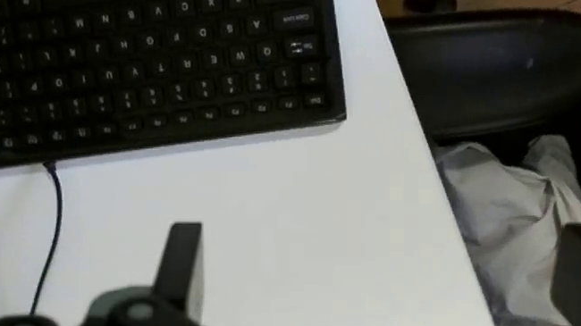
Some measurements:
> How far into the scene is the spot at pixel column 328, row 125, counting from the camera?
Roughly 47.2 cm from the viewpoint.
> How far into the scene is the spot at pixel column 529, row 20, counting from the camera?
Roughly 52.1 cm from the viewpoint.
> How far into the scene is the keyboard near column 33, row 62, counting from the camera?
Roughly 45.8 cm from the viewpoint.
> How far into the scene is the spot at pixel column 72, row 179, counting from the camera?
Roughly 48.9 cm from the viewpoint.
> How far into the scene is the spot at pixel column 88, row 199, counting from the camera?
Roughly 49.2 cm from the viewpoint.
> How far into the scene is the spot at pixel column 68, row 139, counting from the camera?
Roughly 46.4 cm from the viewpoint.
